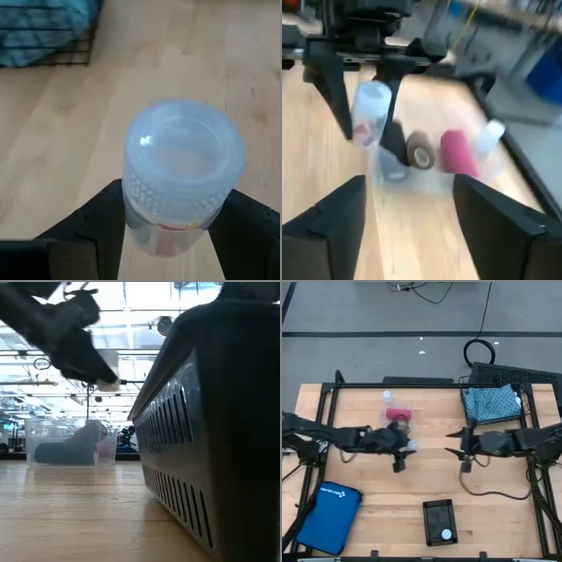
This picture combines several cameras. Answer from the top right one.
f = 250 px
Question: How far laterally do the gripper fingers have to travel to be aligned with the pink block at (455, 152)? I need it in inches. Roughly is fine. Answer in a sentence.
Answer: The horizontal offset in the image from the tool tip to the pink block at (455, 152) is 4 in right.

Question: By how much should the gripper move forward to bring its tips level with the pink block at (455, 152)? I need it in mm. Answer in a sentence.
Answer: Depth-wise, along the approach, the pink block at (455, 152) lies in front of the fingers by 273 mm.

